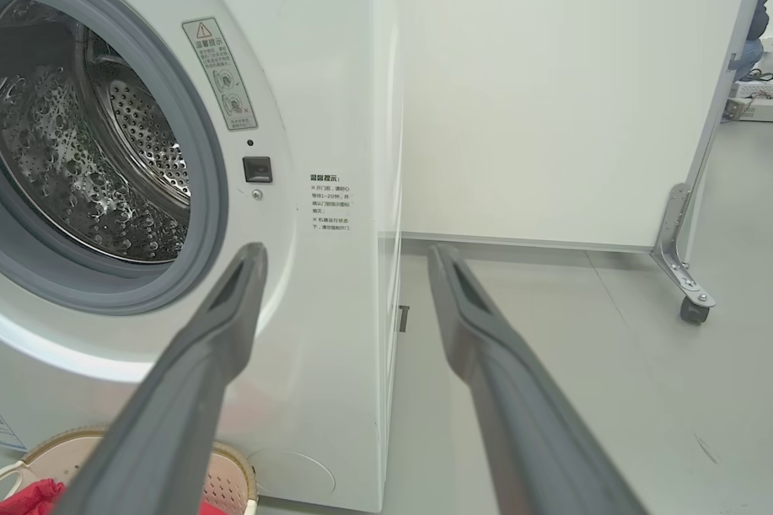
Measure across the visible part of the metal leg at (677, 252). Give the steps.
Real size ≈ 24.2 cm
Edges: (666, 201), (692, 322)
Size in pixels = √((692 - 666)² + (322 - 201)²) = 124 px
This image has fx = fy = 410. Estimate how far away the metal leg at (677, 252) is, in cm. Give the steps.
Distance from the camera = focal length · real size / size in pixels = 410 · 24.2 / 124 = 80.0 cm
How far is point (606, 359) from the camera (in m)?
0.682
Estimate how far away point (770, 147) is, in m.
1.559
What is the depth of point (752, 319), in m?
0.737
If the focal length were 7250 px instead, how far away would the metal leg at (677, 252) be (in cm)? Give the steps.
Distance from the camera = focal length · real size / size in pixels = 7250 · 24.2 / 124 = 1414.9 cm
